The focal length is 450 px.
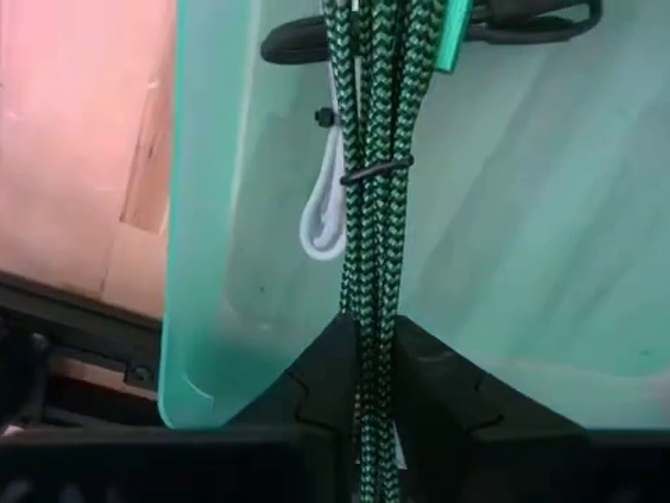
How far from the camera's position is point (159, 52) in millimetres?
164

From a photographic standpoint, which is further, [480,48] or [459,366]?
[480,48]

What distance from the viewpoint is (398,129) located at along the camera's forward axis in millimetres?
93

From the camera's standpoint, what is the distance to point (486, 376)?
0.239 feet

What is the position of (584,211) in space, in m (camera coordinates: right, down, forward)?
(0.113, -0.018, 0.204)

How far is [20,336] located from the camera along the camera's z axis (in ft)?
0.625

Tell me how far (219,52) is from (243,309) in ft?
0.373

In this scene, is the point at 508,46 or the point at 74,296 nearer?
the point at 508,46

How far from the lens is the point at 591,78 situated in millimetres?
177

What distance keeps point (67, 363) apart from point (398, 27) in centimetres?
22.0

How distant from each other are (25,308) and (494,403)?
202 millimetres

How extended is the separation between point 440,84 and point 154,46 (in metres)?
0.107

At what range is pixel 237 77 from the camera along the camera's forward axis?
0.170m

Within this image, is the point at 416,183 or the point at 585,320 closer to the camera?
the point at 416,183

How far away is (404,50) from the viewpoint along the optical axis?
91 mm

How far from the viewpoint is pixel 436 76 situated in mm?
172

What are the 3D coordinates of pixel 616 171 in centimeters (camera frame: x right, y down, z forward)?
(12.2, -3.5, 19.6)

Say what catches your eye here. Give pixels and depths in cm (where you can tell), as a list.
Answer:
- green braided cable (371, 182)
- teal bin (215, 280): 20.9 cm
